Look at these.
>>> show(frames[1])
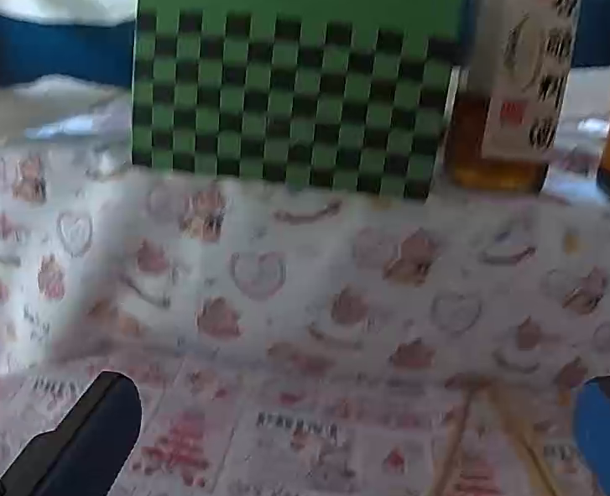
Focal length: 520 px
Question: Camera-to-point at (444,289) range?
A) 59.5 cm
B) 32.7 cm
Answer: B

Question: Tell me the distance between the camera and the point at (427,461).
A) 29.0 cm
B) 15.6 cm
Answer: A

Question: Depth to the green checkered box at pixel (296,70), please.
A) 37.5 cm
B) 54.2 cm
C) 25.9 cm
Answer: C

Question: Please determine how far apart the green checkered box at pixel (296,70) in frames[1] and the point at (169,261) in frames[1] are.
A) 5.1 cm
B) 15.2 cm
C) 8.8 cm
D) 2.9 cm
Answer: B

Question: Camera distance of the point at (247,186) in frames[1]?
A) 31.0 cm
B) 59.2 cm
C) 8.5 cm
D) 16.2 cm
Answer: A

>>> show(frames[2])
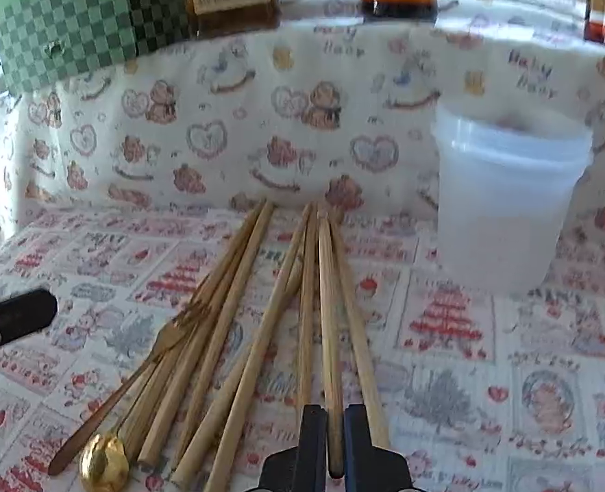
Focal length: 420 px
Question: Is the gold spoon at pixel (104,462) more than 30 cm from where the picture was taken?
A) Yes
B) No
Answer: B

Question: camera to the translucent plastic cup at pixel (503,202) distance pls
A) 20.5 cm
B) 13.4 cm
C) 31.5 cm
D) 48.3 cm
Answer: A

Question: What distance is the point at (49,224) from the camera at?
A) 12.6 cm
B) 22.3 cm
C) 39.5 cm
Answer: C

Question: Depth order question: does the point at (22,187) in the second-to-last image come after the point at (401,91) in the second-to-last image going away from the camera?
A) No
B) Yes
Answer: B

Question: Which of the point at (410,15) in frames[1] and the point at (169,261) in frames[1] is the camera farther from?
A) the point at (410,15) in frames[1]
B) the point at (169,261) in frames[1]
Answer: B

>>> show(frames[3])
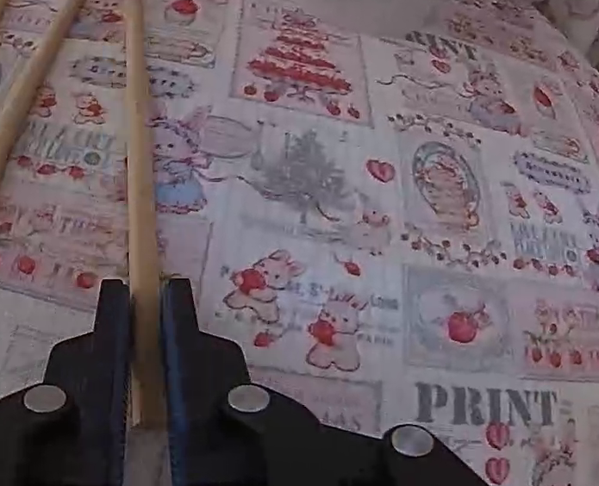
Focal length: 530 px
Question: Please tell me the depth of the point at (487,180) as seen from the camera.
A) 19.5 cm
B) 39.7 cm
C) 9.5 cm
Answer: A

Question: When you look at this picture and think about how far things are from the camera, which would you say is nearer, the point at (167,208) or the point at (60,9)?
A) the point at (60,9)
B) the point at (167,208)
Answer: B

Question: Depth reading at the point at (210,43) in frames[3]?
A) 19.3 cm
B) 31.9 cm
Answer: A

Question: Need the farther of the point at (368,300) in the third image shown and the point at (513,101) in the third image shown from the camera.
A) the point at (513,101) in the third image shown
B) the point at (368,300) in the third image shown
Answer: A

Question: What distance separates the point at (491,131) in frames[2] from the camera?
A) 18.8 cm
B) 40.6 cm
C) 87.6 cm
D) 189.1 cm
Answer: A

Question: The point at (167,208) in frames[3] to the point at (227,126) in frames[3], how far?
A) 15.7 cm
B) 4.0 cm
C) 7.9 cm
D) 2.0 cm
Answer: B

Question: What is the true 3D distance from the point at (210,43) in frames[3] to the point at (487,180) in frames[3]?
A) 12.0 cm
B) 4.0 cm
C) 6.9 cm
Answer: A

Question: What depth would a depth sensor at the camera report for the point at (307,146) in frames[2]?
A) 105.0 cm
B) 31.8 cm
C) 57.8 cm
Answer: B

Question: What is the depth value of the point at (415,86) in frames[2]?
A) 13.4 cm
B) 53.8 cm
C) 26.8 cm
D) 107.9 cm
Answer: C

